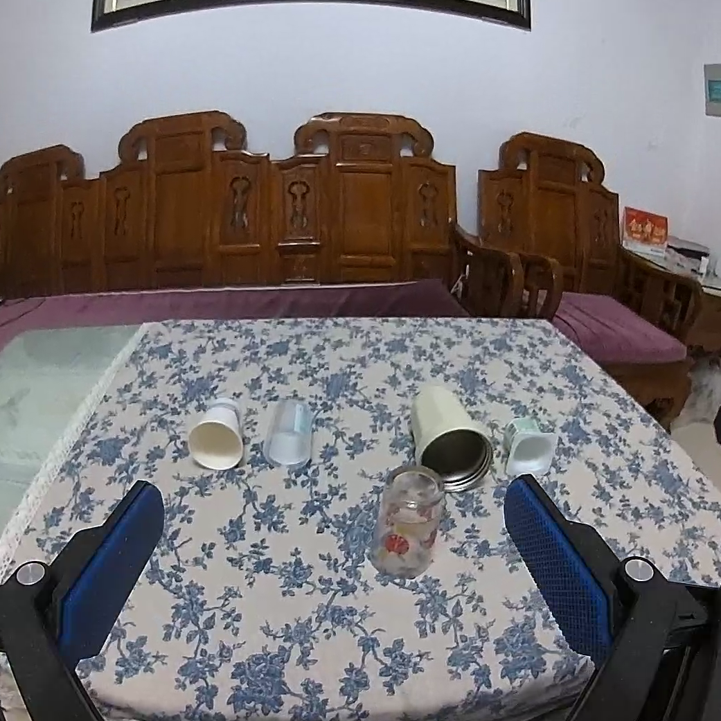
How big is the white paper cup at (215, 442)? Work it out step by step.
Physical size ≈ 8.1 cm
Edge pixels: (211, 407), (219, 470)
Size in pixels = √((219 − 211)² + (470 − 407)²) = 64 px
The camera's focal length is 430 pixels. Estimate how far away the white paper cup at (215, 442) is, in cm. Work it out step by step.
Depth = focal length × physical size / size in pixels = 430 × 8.1 / 64 = 54.4 cm
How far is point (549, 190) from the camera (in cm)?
150.2
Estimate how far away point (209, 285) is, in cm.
155.0
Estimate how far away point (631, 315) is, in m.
1.345
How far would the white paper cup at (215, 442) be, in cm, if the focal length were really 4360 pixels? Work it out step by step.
Depth = focal length × physical size / size in pixels = 4360 × 8.1 / 64 = 551.8 cm
